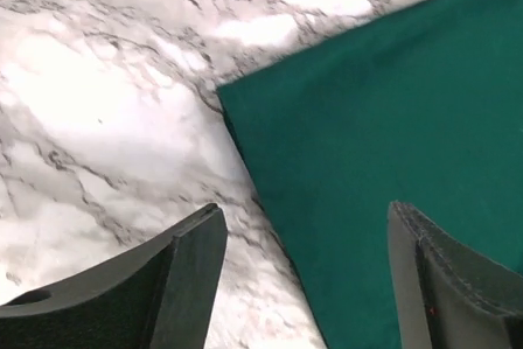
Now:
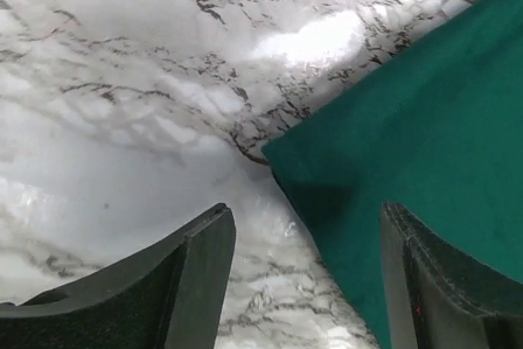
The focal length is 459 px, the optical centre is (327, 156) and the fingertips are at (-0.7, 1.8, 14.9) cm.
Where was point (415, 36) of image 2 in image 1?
[334, 37]
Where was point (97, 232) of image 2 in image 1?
[90, 140]
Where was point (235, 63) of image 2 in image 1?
[205, 37]
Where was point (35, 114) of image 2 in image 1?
[64, 47]
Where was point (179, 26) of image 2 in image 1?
[169, 6]
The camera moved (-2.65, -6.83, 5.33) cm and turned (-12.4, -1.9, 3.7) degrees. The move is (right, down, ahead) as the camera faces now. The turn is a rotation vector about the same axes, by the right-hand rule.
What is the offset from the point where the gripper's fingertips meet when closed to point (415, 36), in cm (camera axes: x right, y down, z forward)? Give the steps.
In image 1: (334, 37)
Lens distortion: small
Without the rotation = (334, 37) rotated by (12.4, 1.9, -3.7) degrees = (339, -78)
Disparity in y = -78 − 36 = -114 px
Pixels from centre = -78 − 156 = -234 px
Depth = (focal length × move down − pixels from centre × move ahead) ÷ disparity = (459 × (-6.83) − (-234) × 5.33) ÷ (-114) = (-3134.97 − (-1247.22)) ÷ (-114) = -1887.75 ÷ (-114) = 16.6 cm
Right of the camera = (x − centre x) × depth ÷ focal length = (415 − 327) × 16.6 ÷ 459 = 3.2 cm
Down from the camera = (y − centre y) × depth ÷ focal length = (36 − 156) × 16.6 ÷ 459 = -4.3 cm
From the fingertips = (right, down, depth) − fingertips = (3.2, -4.3, 16.6) − (-0.7, 1.8, 14.9) = (3.9, -6.1, 1.7) cm
Would the fingertips close on that exact spot? no
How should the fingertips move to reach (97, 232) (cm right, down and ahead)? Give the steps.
In image 1: (90, 140)
Lens distortion: small
Without the rotation = (90, 140) rotated by (12.4, 1.9, -3.7) degrees = (99, 55)
Disparity in y = 55 − 232 = -177 px
Pixels from centre = 55 − 156 = -101 px
Depth = (focal length × move down − pixels from centre × move ahead) ÷ disparity = (459 × (-6.83) − (-101) × 5.33) ÷ (-177) = (-3134.97 − (-538.33)) ÷ (-177) = -2596.64 ÷ (-177) = 14.7 cm
Right of the camera = (x − centre x) × depth ÷ focal length = (97 − 327) × 14.7 ÷ 459 = -7.4 cm
Down from the camera = (y − centre y) × depth ÷ focal length = (232 − 156) × 14.7 ÷ 459 = 2.4 cm
From the fingertips = (right, down, depth) − fingertips = (-7.4, 2.4, 14.7) − (-0.7, 1.8, 14.9) = (-6.7, 0.6, -0.2) cm
Would the fingertips close on that exact spot? no
